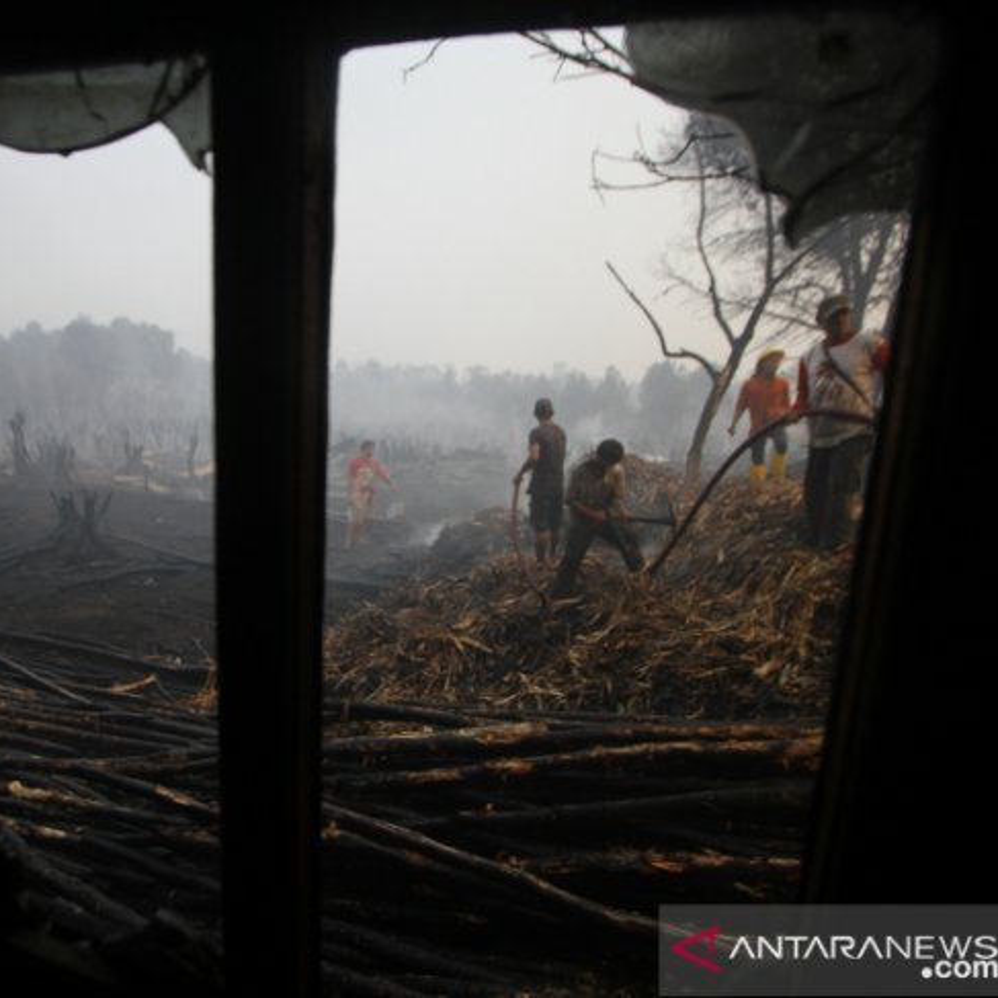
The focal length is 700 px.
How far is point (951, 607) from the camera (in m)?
1.18
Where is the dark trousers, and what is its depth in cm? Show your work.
Position in the image: (833, 490)
Endpoints: (818, 546), (849, 437)
Span in pixels = √((849 − 818)² + (546 − 437)²) = 113 px
Actual span ≈ 74.4 cm
Depth = focal length × actual span ÷ span in pixels = 700 × 74.4 ÷ 113 = 460.9 cm
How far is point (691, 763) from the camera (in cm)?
335.7
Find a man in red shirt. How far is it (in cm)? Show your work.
Position in the image: (833, 437)
Endpoints: (826, 546), (847, 296)
Span in pixels = √((847 − 826)² + (546 − 296)²) = 251 px
Actual span ≈ 161.5 cm
Depth = focal length × actual span ÷ span in pixels = 700 × 161.5 ÷ 251 = 450.4 cm
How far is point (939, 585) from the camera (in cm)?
117.8
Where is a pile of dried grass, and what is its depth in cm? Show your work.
Position in the image: (619, 628)
Endpoints: (324, 664), (841, 599)
Span in pixels = √((841 − 324)² + (664 − 599)²) = 521 px
Actual span ≈ 358.7 cm
Depth = focal length × actual span ÷ span in pixels = 700 × 358.7 ÷ 521 = 481.9 cm
